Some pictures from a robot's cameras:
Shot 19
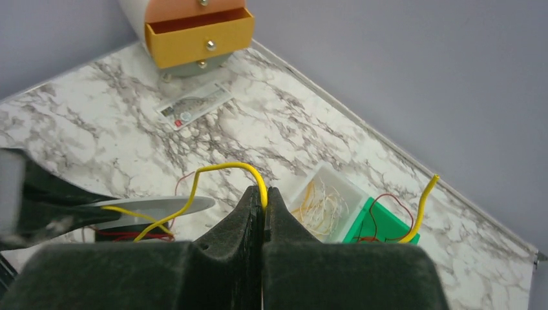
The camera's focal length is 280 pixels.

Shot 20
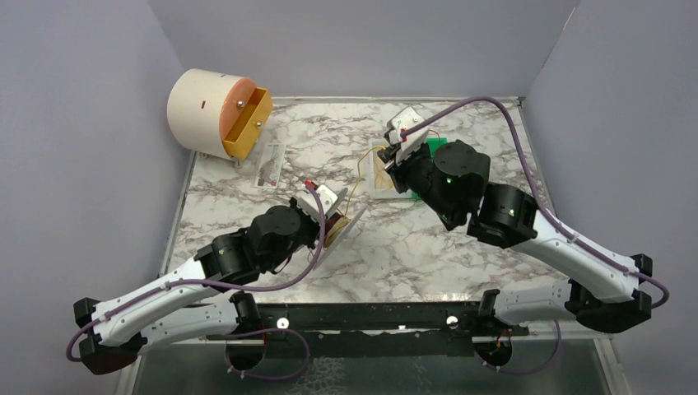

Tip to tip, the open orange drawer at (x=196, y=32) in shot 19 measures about two hundred twenty-five millimetres.
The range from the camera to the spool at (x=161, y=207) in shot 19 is two hundred eighty-six millimetres.
